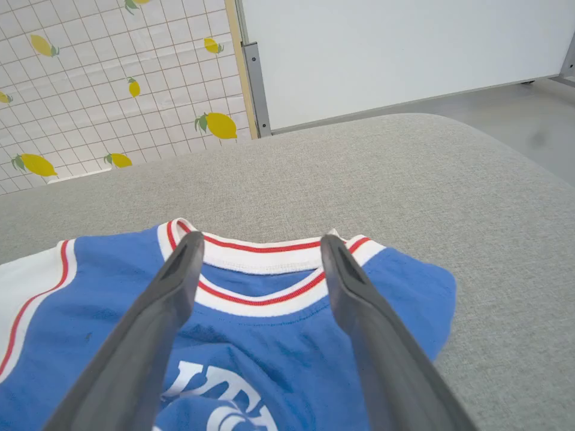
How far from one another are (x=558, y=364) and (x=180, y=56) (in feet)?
2.81

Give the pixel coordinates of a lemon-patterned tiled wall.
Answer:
(48, 90)

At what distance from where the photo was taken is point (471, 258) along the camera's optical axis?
0.696 feet

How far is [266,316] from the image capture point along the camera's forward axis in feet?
0.58

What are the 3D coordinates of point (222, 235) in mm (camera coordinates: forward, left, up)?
(243, 54, -17)

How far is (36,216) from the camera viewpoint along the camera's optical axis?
0.30m

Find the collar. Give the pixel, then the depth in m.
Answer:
[257,264], 0.208 m

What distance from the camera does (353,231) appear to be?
236mm

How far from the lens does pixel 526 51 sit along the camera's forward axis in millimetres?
1112

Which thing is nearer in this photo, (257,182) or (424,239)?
(424,239)

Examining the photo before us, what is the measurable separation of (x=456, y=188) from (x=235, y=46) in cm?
68.6

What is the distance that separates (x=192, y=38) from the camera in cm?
71.0

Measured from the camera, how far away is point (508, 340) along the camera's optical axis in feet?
0.56

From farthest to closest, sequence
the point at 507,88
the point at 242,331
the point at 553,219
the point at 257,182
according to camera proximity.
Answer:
the point at 507,88 → the point at 257,182 → the point at 553,219 → the point at 242,331

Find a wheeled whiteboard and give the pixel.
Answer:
(407, 54)

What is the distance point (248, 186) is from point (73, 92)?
74.6 cm

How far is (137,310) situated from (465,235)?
228mm

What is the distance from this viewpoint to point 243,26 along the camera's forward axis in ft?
2.80

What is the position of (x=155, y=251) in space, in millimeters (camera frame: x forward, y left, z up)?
(218, 102, -28)

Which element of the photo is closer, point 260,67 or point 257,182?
point 257,182
